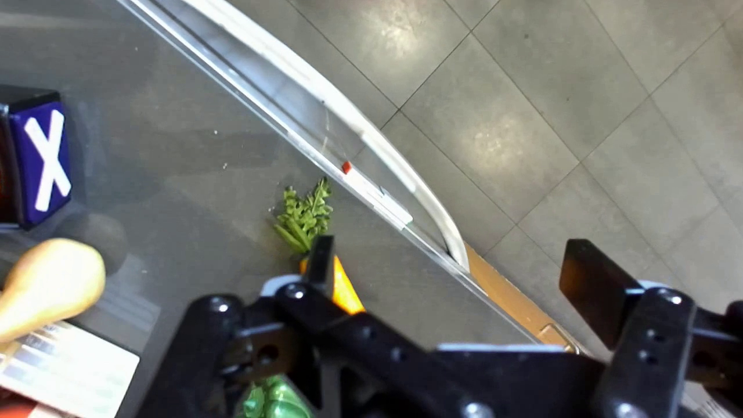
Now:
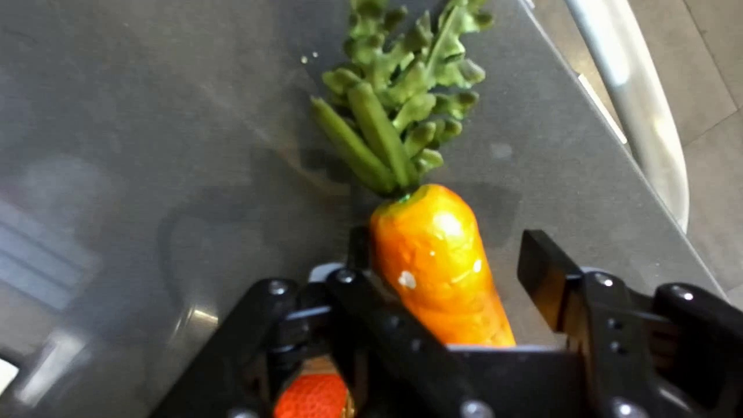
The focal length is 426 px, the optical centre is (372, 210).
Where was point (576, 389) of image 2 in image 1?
on the gripper
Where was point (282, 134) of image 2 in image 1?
[263, 236]
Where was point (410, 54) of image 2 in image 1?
[305, 207]
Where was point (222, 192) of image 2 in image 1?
[239, 261]
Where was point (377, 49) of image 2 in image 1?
[294, 208]
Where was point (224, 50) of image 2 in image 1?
[240, 210]
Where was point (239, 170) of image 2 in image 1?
[246, 252]
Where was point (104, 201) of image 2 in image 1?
[190, 271]
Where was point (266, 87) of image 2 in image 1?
[256, 220]
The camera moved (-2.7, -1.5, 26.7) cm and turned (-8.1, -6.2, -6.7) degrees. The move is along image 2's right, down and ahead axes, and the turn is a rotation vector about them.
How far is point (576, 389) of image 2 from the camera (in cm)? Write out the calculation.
Match in image 1: it moves with the camera, so can't triangulate
Estimated depth ≈ 8.4 cm
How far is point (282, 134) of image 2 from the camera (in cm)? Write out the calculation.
Match in image 1: (263, 236)
Lens distortion: small
Without the rotation = (263, 236) rotated by (8.1, 6.2, 6.7) degrees = (312, 166)
Shift in y = 166 - 134 = 32 px
Pixels from centre = 166 - 210 = -44 px
Depth = (focal length * move down - pixels from centre * move ahead) / shift = (426 * (-1.5) - (-44) * 26.7) / 32 = (-639 - (-1174.8)) / 32 = 535.8 / 32 = 16.7 cm
